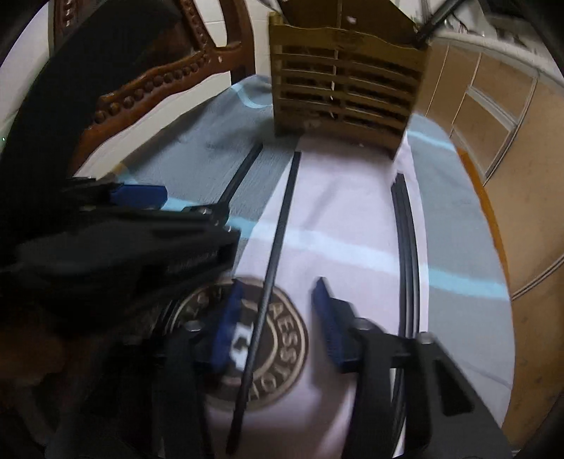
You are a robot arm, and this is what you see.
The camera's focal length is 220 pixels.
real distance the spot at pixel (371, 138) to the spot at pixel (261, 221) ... 14.5 cm
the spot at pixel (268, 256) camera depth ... 13.7 cm
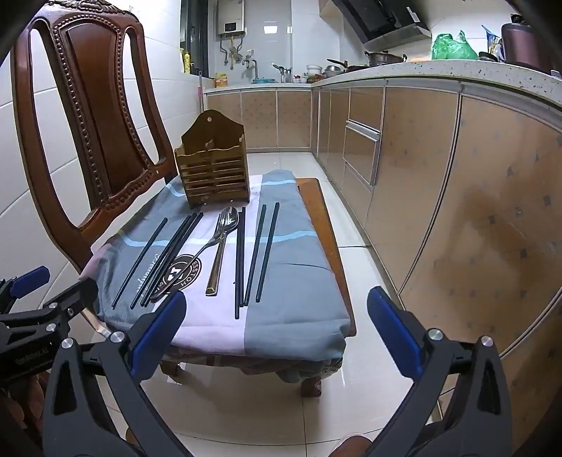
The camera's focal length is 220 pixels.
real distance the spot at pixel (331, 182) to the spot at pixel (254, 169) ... 72.5 cm
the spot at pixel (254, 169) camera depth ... 188.2 cm
